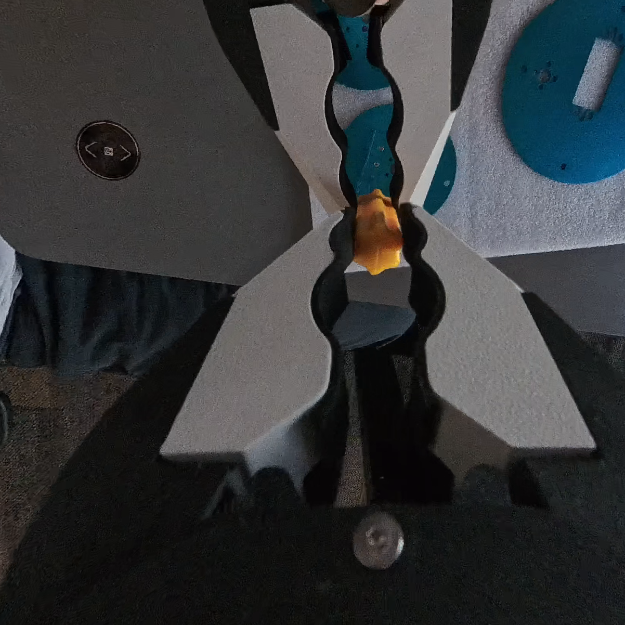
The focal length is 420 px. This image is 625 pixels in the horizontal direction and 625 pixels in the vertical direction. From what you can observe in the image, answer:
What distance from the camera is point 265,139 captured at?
0.256 meters

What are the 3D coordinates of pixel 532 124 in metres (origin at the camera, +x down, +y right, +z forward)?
(-0.124, 0.144, 0.238)

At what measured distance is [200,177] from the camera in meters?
0.269

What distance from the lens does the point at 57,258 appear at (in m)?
0.298

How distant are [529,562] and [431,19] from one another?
146 mm

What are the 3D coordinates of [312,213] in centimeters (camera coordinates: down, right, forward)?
(-6.8, 0.2, 27.4)

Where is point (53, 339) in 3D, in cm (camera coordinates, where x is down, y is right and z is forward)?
(1.8, -24.4, 46.8)

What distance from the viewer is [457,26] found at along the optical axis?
0.121m

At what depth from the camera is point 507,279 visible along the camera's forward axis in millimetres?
93

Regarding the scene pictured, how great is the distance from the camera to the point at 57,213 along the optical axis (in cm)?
28.4

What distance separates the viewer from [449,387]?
0.240 feet

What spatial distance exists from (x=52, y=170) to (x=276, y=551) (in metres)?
0.288

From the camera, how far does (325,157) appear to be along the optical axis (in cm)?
15.6

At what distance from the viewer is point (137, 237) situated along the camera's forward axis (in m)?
0.289
